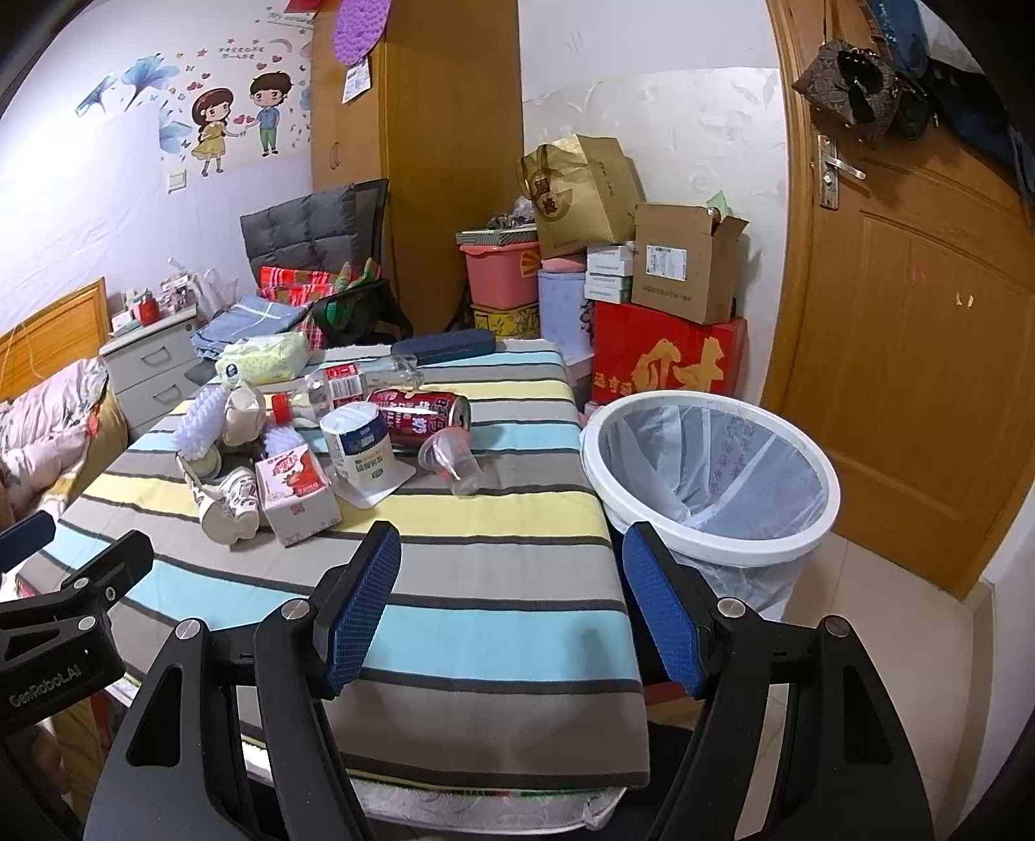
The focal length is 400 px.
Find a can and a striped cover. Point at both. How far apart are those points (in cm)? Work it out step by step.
Can: pixel (414, 416), depth ≈ 31.4 cm
Striped cover: pixel (501, 675), depth ≈ 16.4 cm
Difference in the image plane ≈ 14.6 cm
Depth difference = 31.4 - 16.4 = 15.0 cm
Distance = √(difference in the image plane² + depth difference²) = √(14.6² + 15.0²) = 20.9 cm
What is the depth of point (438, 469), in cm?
29.4
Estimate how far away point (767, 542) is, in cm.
21.1
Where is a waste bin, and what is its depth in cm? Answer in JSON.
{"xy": [735, 489], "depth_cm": 39.8}
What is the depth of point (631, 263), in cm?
90.6
